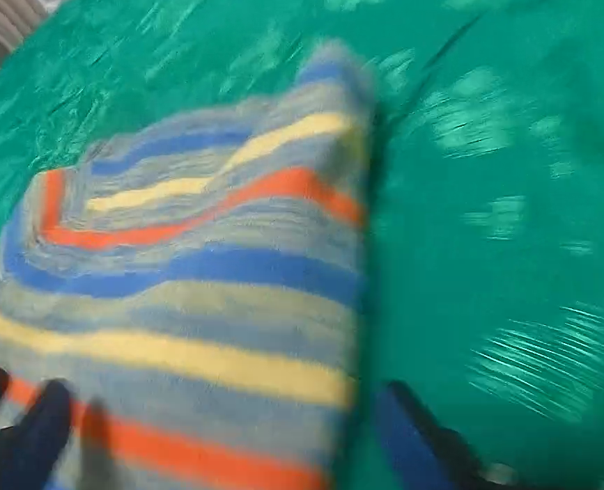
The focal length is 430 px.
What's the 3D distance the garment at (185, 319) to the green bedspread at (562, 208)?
120 mm
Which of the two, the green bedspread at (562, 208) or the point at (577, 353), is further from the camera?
the green bedspread at (562, 208)
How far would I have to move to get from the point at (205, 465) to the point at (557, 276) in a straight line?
108 mm
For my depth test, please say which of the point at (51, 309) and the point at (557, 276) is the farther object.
the point at (51, 309)
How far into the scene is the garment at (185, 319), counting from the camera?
107 mm
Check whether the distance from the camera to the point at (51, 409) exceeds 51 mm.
yes
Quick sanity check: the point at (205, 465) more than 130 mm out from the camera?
no
